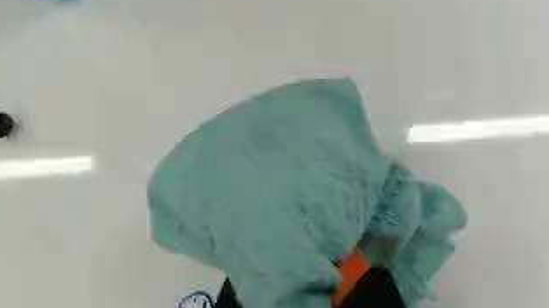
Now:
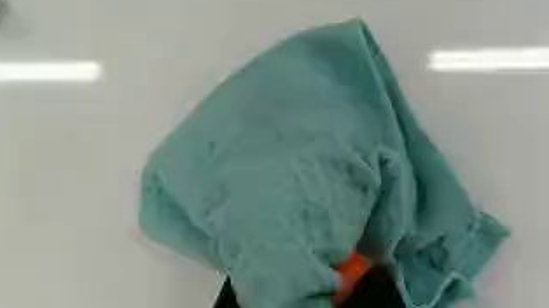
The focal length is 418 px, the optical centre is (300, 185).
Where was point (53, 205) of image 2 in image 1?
[51, 271]
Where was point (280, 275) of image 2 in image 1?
moved
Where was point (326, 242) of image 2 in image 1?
moved
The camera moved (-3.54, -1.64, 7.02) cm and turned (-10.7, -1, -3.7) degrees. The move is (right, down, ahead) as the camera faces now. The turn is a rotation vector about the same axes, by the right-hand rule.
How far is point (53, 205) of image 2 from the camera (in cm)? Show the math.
Same point in image 1: (51, 271)
Lens distortion: small
Without the rotation = (51, 271) rotated by (10.7, 1, 3.7) degrees = (62, 176)
Shift in y = 176 - 205 = -29 px
Pixels from centre = 176 - 185 = -9 px
Depth = (focal length × move down - pixels from centre × move ahead) / shift = (418 × (-1.64) - (-9) × 7.02) / (-29) = (-685.52 - (-63.18)) / (-29) = -622.34 / (-29) = 21.5 cm
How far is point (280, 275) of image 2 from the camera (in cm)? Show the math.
Same point in image 1: it moved, so can't triangulate
Depth by eye ≈ 11.4 cm
